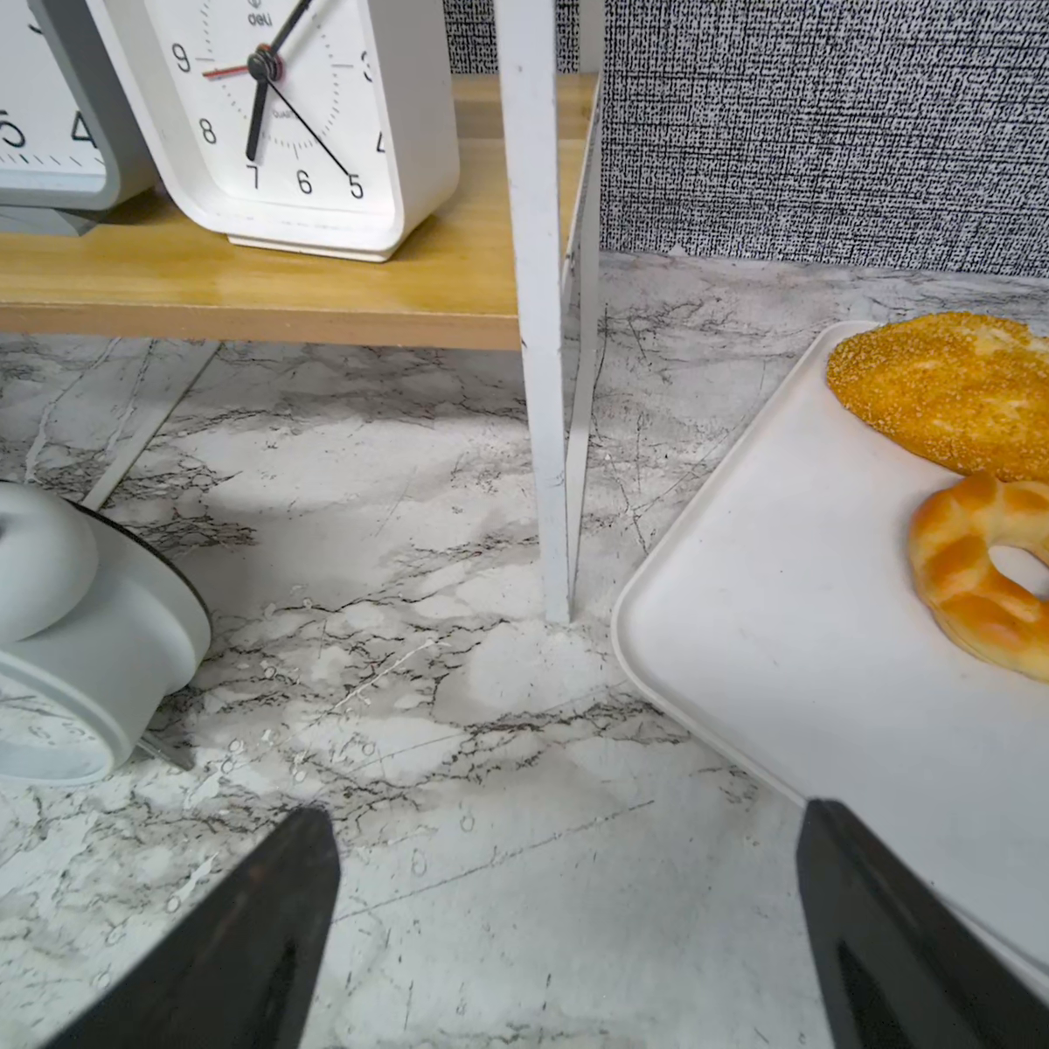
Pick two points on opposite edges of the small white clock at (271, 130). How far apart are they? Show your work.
Physical span ~ 9.0 cm
Edge pixels: (142, 130), (455, 130)
Apparent span = 455 - 142 = 313 px
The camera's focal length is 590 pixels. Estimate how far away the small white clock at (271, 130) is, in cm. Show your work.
Depth = focal length * physical span / apparent span = 590 * 9.0 / 313 = 17.0 cm
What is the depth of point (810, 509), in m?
0.326
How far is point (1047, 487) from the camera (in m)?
0.289
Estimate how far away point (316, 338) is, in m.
0.178
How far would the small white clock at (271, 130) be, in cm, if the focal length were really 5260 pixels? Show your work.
Depth = focal length * physical span / apparent span = 5260 * 9.0 / 313 = 151.2 cm
